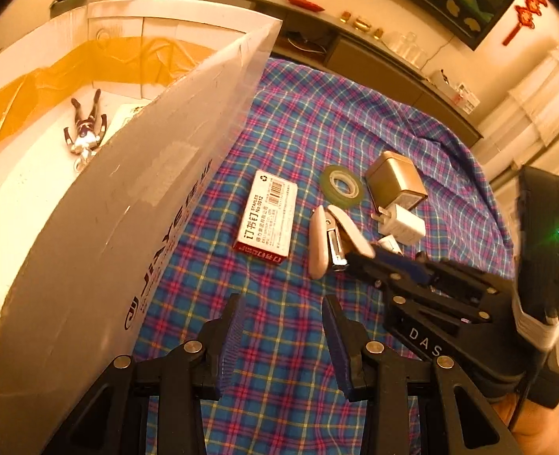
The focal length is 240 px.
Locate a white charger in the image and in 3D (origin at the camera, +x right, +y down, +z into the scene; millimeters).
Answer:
(401, 225), at (116, -3, 211)

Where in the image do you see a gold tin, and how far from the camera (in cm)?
[395,178], 21.8 cm

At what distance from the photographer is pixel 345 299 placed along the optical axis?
0.18 m

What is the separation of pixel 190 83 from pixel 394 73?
1419 millimetres

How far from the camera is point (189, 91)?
0.277 ft

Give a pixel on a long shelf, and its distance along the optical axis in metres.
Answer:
(364, 44), 0.973 metres

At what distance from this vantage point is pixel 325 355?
0.15 meters

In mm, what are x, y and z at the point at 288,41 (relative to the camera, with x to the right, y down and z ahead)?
(51, -1061, 1086)

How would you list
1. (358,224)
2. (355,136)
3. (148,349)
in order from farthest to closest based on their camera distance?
(355,136), (358,224), (148,349)

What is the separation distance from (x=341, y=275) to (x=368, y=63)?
1.33 meters

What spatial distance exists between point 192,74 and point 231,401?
0.18m

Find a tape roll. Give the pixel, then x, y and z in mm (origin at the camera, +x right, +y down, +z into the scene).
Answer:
[341,184], at (64, -45, 245)

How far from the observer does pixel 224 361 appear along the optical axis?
71 millimetres

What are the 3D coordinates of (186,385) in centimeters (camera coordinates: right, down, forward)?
(-2.7, 4.4, 5.5)

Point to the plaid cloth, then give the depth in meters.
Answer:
[285, 390], 0.130 meters

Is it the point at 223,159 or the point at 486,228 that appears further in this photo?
the point at 486,228

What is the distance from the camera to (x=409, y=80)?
104.7 cm

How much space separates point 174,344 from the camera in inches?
5.06

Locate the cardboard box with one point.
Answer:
(100, 229)

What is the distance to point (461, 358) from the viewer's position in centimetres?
7.0

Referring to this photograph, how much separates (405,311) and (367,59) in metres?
1.38

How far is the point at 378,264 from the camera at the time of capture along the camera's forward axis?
14.8 centimetres

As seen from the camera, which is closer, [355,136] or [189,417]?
[189,417]
